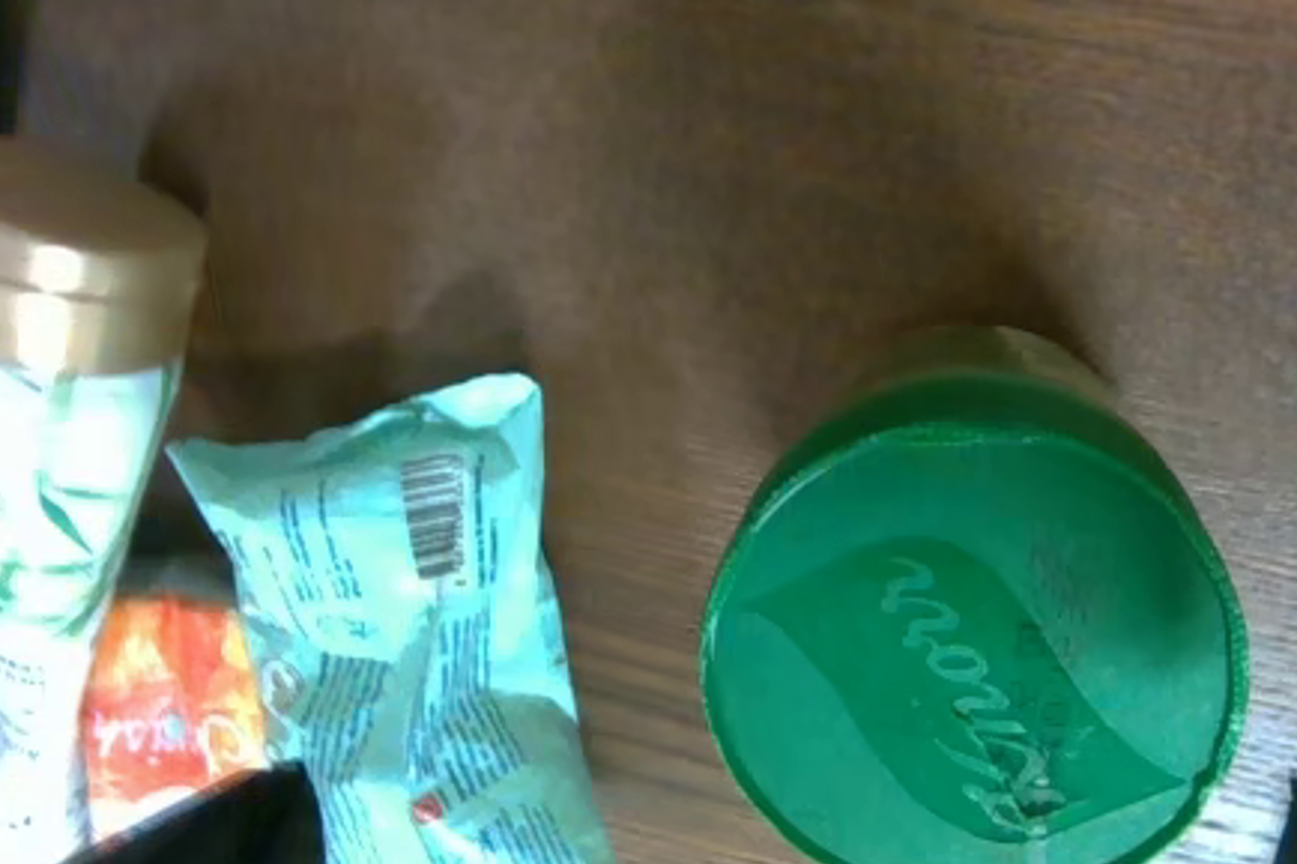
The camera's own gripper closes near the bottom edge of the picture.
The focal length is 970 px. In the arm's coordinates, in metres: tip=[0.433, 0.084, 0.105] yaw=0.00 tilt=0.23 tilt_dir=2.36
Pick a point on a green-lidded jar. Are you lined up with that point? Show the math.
Green-lidded jar: at (978, 641)
Spot straight below the gripper: (811, 696)
Offset right in the image ≈ 0.020 m
Offset up in the image ≈ 0.010 m
Image right, in the arm's axes = (cos(yaw), sin(yaw)) = (cos(0.00), sin(0.00)) = (1.000, 0.000)
Image up, in the arm's axes = (-sin(yaw), cos(yaw)) = (0.000, 1.000)
Move = offset right × image right + offset up × image up = 0.020 × (1.000, 0.000) + 0.010 × (0.000, 1.000) = (0.020, 0.010) m
Goal = tip + move = (0.433, 0.084) + (0.020, 0.010) = (0.453, 0.094) m
Distance to move = √(0.020² + 0.010²) = 0.022 m
Lined up (within 0.02 m)? 0.022 ≥ 0.02, so no
